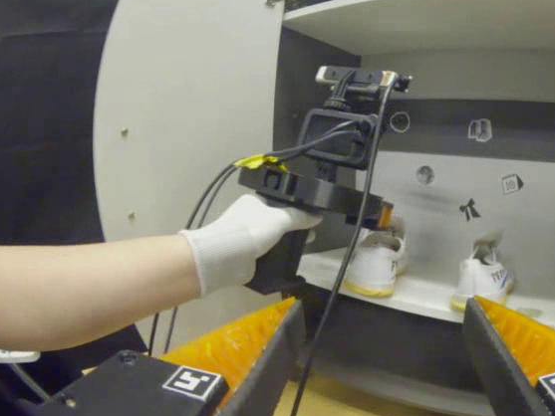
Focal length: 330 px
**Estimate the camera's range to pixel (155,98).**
0.329 meters

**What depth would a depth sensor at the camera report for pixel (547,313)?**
0.273 meters

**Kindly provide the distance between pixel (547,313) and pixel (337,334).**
0.404 meters

